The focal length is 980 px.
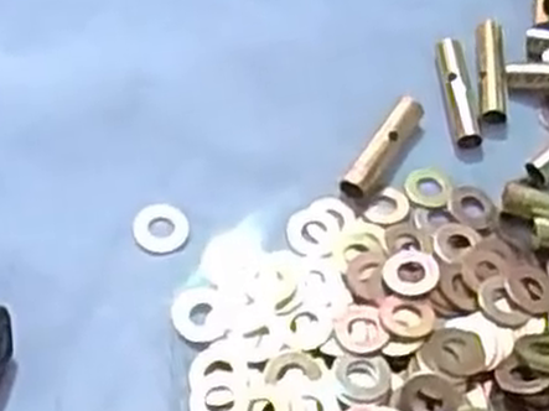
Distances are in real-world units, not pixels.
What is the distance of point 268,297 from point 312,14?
118 millimetres

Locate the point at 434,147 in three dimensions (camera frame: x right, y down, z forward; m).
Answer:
(0.055, -0.020, 0.336)

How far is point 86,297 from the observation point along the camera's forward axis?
0.968 ft

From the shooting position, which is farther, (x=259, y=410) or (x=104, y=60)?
(x=104, y=60)

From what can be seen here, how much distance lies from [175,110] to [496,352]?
131 millimetres

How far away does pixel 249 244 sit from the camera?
30.8cm

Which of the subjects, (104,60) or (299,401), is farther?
(104,60)

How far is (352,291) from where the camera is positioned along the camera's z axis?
29.9 cm

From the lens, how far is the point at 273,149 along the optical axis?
332 mm

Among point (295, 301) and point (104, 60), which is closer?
point (295, 301)

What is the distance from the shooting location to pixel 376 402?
0.897 ft

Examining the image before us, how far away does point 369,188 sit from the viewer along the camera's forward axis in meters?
0.32

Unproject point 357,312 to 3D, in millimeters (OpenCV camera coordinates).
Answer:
(25, 31, 293)

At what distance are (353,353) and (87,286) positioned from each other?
0.08 metres

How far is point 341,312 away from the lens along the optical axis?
0.969 feet

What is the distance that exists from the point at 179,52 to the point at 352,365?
0.13m

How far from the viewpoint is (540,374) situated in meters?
0.28

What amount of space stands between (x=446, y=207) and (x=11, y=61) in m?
0.15

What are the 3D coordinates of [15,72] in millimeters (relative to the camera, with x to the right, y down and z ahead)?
(-88, -45, 331)

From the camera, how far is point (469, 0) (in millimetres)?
378

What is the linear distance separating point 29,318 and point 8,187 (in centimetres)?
4.2
